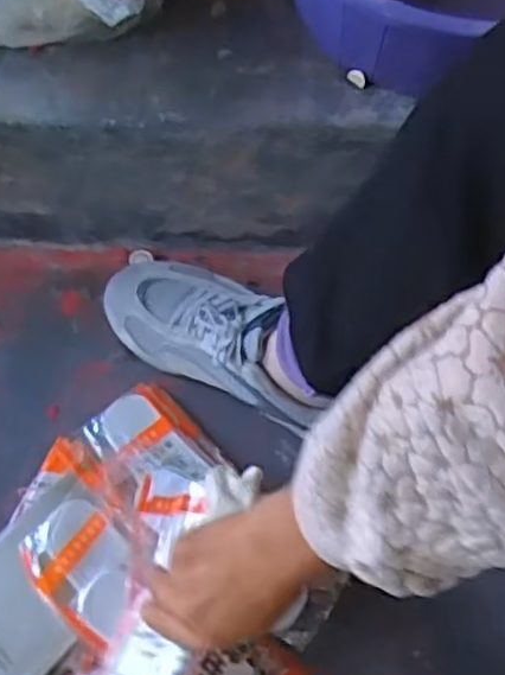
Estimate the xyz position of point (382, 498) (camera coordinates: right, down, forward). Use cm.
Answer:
(5.2, 6.5, 31.9)

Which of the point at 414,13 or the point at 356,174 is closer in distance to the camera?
the point at 414,13

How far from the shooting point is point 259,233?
680 mm

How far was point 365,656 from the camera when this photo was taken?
0.59m

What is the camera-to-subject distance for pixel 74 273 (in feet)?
2.24

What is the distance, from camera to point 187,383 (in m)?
0.65

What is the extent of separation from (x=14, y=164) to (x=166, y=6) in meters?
0.17

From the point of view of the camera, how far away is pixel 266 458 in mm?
644

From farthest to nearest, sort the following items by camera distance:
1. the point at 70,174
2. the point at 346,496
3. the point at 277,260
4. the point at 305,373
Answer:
the point at 277,260 > the point at 70,174 > the point at 305,373 > the point at 346,496

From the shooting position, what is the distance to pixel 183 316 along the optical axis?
609mm

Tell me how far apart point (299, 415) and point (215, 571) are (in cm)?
16.1

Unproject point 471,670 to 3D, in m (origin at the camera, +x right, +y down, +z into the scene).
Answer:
(0.160, 0.243, 0.591)

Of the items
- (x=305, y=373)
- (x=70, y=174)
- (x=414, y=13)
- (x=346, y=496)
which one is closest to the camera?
(x=346, y=496)

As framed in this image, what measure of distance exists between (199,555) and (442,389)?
0.26 meters

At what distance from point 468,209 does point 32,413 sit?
438 mm

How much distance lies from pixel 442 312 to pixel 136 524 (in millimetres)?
353

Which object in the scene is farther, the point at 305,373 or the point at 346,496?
the point at 305,373

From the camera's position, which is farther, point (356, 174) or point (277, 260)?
point (277, 260)

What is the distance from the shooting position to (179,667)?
1.690 feet

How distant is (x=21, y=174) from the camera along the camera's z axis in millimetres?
596

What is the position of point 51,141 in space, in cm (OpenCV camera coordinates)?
(-15.1, -14.7, 55.8)

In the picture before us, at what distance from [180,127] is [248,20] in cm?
11.8

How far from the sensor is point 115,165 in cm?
58.5
